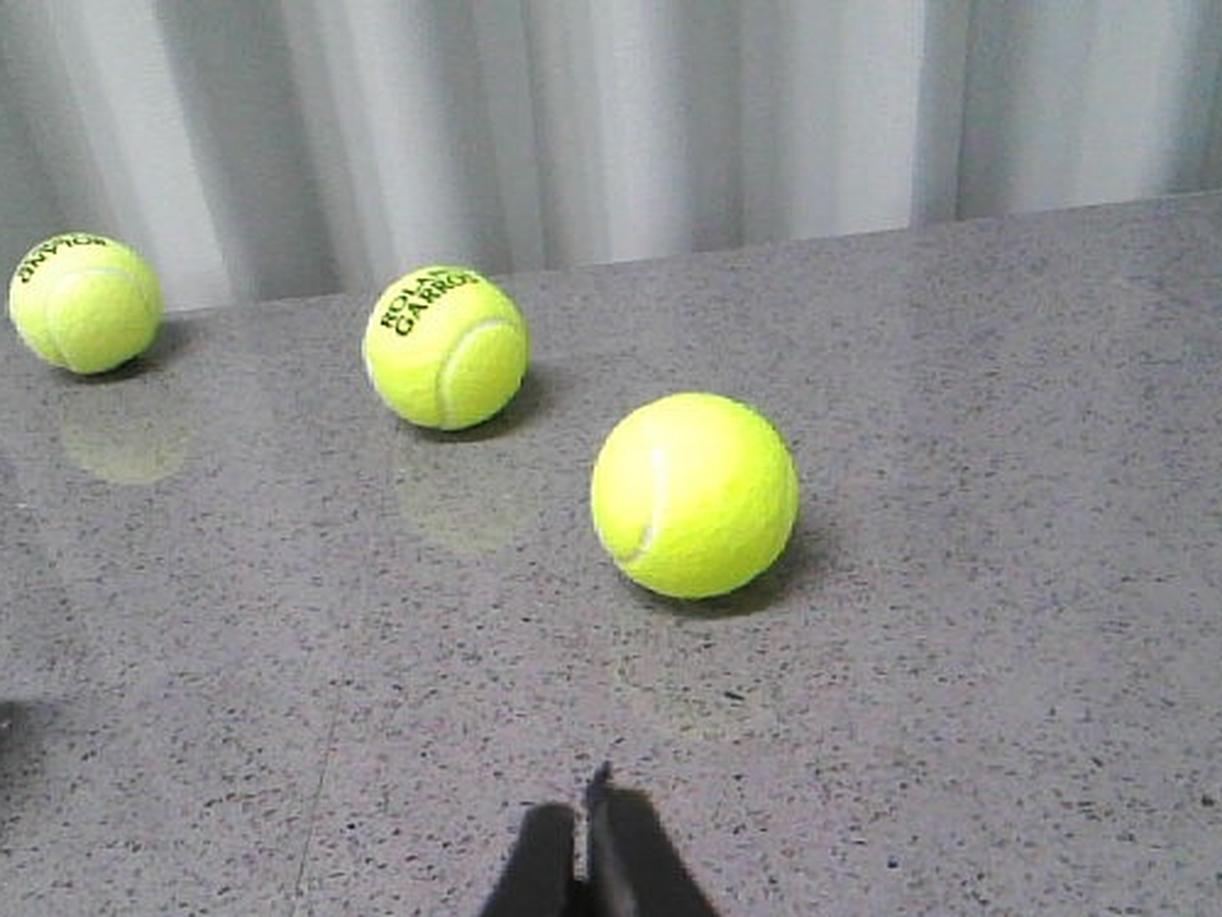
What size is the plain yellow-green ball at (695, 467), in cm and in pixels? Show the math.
Real size ≈ 6.5 cm
Edge pixels: (695, 392), (695, 597)
Size in pixels = 597 - 392 = 205 px
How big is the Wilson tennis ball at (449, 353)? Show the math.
Real size ≈ 6.6 cm
Edge pixels: (386, 290), (502, 406)
Size in pixels = sqrt((502 - 386)^2 + (406 - 290)^2) = 164 px
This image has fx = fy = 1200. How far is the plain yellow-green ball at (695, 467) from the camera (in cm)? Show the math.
Depth = focal length * real size / size in pixels = 1200 * 6.5 / 205 = 38.0 cm
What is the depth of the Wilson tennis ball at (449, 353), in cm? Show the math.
Depth = focal length * real size / size in pixels = 1200 * 6.6 / 164 = 48.3 cm
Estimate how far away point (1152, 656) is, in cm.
35.6
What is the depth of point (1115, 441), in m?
0.45
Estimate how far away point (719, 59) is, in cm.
61.9
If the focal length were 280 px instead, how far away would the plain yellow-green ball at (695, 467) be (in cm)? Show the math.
Depth = focal length * real size / size in pixels = 280 * 6.5 / 205 = 8.9 cm
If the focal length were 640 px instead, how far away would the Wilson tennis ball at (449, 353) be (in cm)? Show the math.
Depth = focal length * real size / size in pixels = 640 * 6.6 / 164 = 25.8 cm
